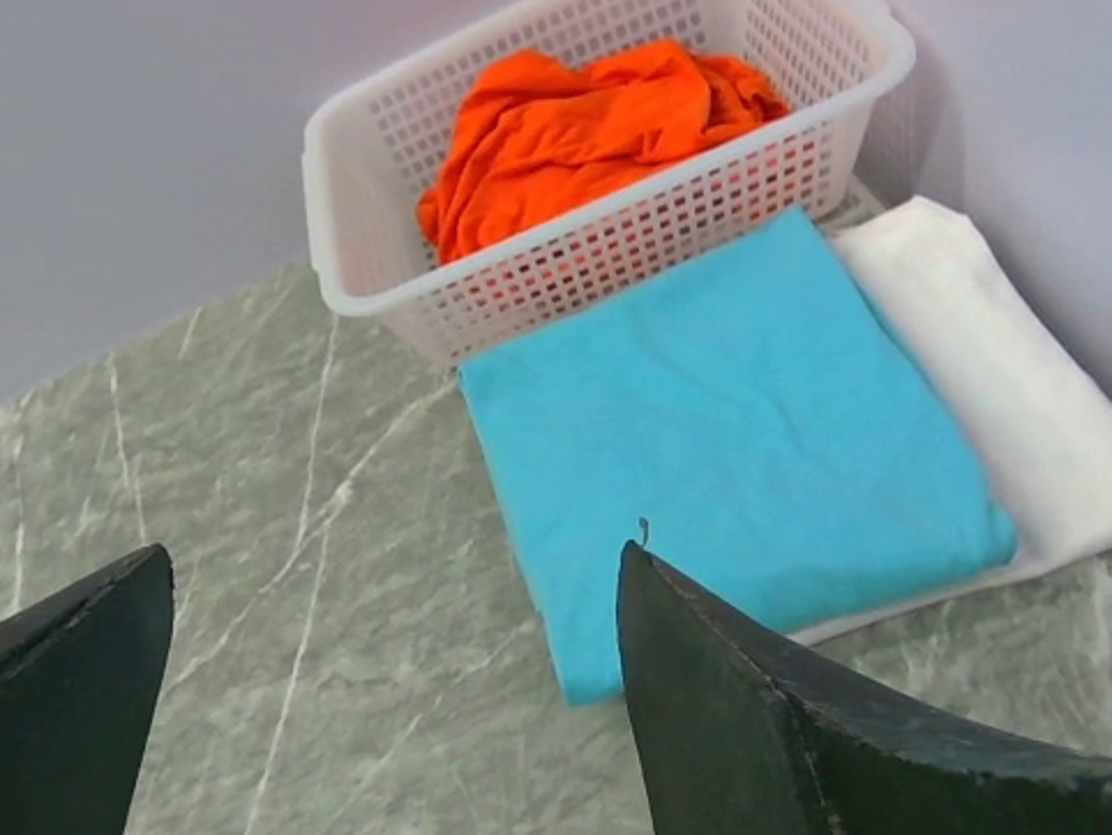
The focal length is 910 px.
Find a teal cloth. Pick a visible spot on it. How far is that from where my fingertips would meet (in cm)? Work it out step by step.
Where the fingertips would meet: pixel (389, 572), depth ≈ 14.9 cm
Teal cloth: pixel (734, 404), depth ≈ 44.2 cm
Ahead = object depth - fingertip depth = 44.2 - 14.9 = 29.3 cm
Right of the fingertips ≈ 15.8 cm
Down from the fingertips ≈ -4.5 cm
Total distance = √(ahead² + right² + down²) = √(29.3² + 15.8² + (-4.5)²) = 33.6 cm
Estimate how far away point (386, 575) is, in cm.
53.3
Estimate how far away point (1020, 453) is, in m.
0.407
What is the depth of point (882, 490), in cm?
38.4
